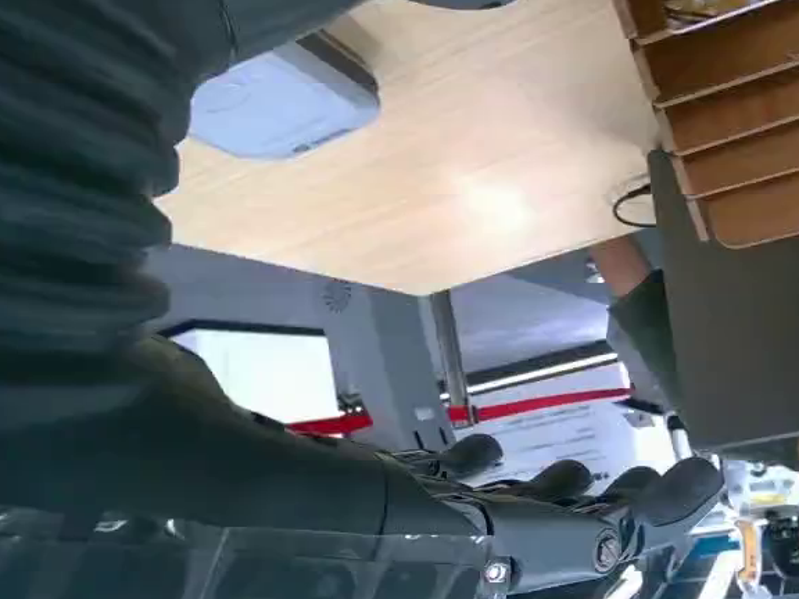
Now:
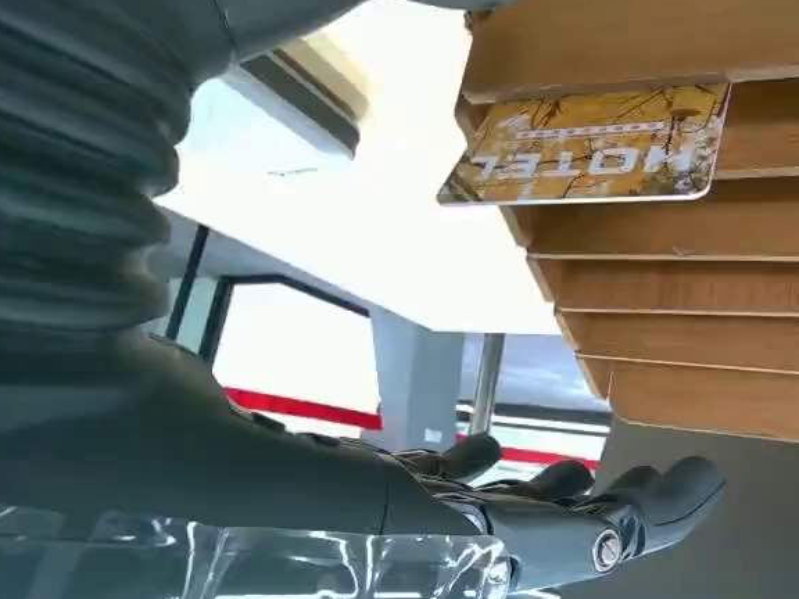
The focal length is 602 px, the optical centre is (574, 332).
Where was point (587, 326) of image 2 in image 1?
[701, 166]
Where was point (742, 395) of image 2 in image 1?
out of view
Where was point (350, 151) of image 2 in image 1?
[376, 100]
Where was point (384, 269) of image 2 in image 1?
[379, 239]
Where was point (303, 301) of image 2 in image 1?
[230, 339]
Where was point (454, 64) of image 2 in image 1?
out of view
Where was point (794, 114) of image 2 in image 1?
out of view
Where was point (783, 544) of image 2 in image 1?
out of view
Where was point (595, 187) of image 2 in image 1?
out of view
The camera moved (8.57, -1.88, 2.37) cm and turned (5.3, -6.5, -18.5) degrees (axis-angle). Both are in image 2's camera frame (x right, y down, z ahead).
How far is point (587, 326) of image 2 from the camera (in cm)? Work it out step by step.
In image 1: (701, 166)
Lens distortion: small
Without the rotation = (701, 166) rotated by (-5.3, 6.5, 18.5) degrees = (809, 279)
Disparity in x = 809 − 587 = 222 px
Pixels from centre = 809 − 574 = 235 px
Depth = (focal length × move right − pixels from centre × move ahead) / disparity = (602 × 8.57 − 235 × 2.37) / 222 = (5159.14 − 556.95) / 222 = 4602.19 / 222 = 20.7 cm
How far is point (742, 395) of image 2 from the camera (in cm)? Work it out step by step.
In image 1: out of view, so can't triangulate
Depth ≈ 21.8 cm
